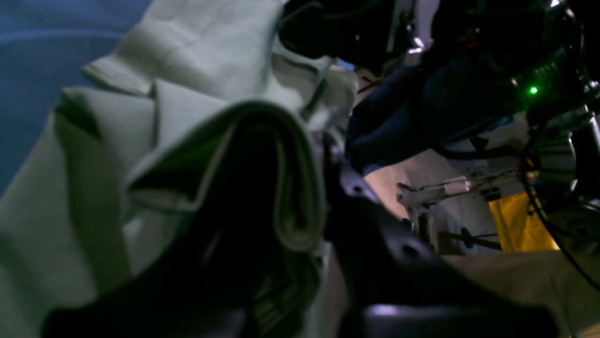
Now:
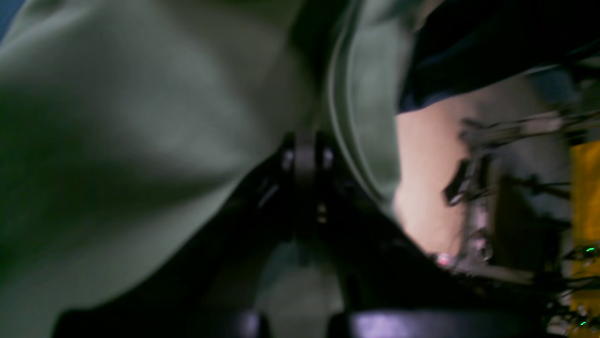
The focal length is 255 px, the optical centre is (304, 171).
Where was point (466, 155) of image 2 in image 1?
[406, 215]
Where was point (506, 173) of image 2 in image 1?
[443, 229]
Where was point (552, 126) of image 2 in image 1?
[466, 186]
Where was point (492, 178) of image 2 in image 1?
[432, 234]
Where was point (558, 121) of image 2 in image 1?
[469, 183]
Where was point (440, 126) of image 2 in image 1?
[380, 192]
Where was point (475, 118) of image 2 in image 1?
[407, 183]
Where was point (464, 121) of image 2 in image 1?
[399, 186]
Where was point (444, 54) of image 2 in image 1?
[372, 135]
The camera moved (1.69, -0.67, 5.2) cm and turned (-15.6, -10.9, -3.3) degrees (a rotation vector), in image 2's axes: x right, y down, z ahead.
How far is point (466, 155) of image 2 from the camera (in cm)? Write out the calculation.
Match in image 1: (406, 215)
Lens distortion: small
With the camera's turn undone = (406, 215) rotated by (15.6, 10.9, 3.3) degrees = (465, 154)
Parallax in x = 465 - 466 = -1 px, too small to triangulate
Depth by eye ~ 175.1 cm
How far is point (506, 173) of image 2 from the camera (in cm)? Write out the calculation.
Match in image 1: (443, 229)
Lens distortion: small
With the camera's turn undone = (443, 229) rotated by (15.6, 10.9, 3.3) degrees = (506, 172)
Parallax in y = 172 - 173 = -1 px, too small to triangulate
Depth by eye ~ 205.6 cm
